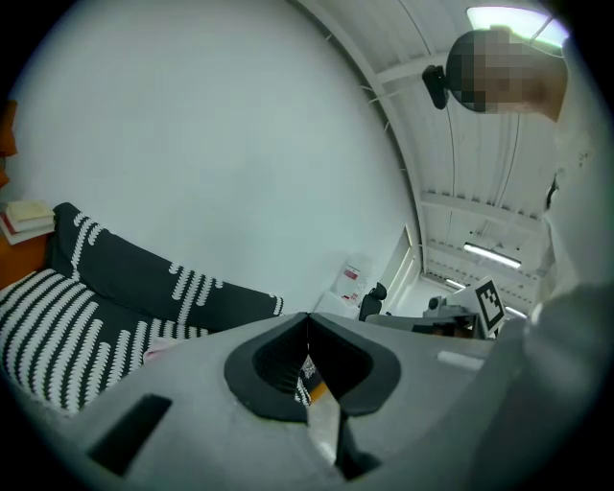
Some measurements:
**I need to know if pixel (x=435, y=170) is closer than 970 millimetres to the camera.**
no

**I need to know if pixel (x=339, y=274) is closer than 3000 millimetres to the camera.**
yes

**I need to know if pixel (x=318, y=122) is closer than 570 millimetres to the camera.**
no

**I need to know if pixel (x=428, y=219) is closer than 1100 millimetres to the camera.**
no

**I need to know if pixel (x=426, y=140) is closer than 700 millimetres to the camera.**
no

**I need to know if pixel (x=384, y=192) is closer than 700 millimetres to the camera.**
no

